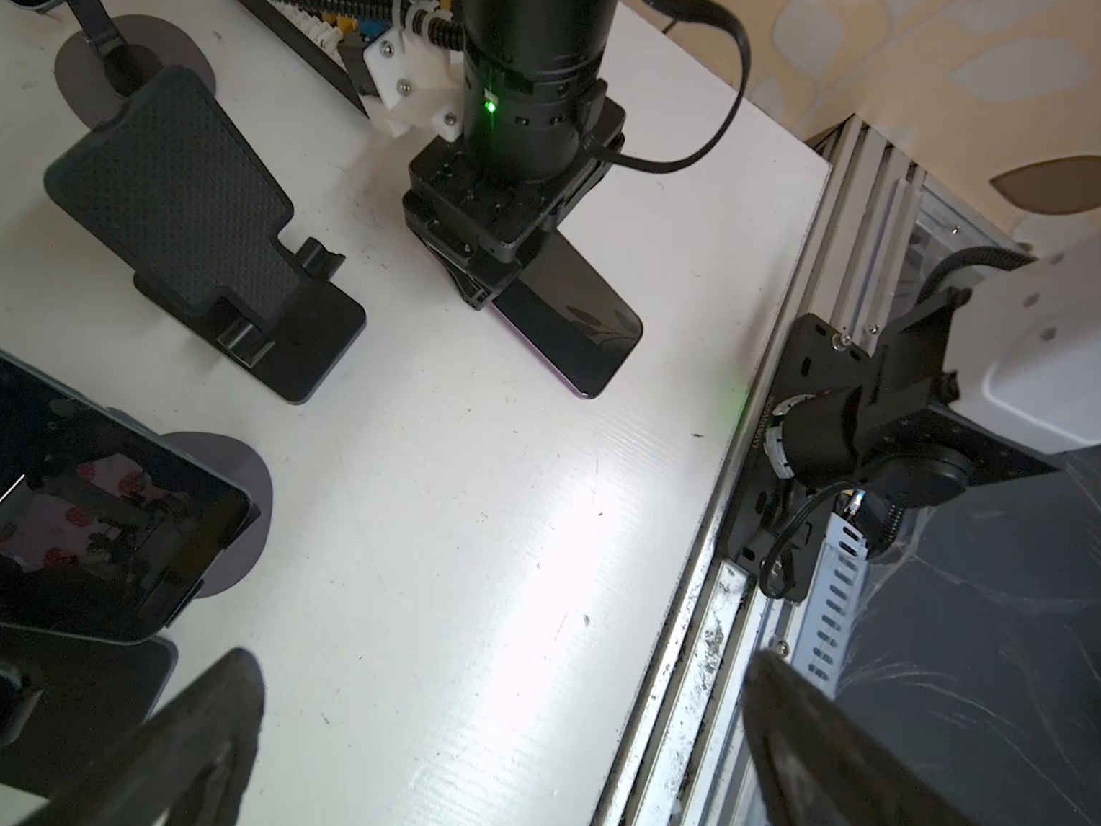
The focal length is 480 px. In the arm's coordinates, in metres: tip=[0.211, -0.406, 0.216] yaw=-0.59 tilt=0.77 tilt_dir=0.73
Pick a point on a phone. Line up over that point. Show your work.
Phone: at (560, 303)
Where the gripper would land: (416, 592)
Offset right in the image: about 0.089 m
Offset up in the image: about 0.175 m
Image right, in the arm's axes = (cos(yaw), sin(yaw)) = (cos(-0.59), sin(-0.59)) = (0.831, -0.556)
Image up, in the arm's axes = (-sin(yaw), cos(yaw)) = (0.556, 0.831)
Move = offset right * image right + offset up * image up = 0.089 * (0.831, -0.556) + 0.175 * (0.556, 0.831) = (0.171, 0.096) m
Target = tip + move = (0.211, -0.406) + (0.171, 0.096) = (0.382, -0.310) m
Distance to move = sqrt(0.171^2 + 0.096^2) = 0.196 m
Lined up already (within 0.02 m)? 0.196 >= 0.02, so no
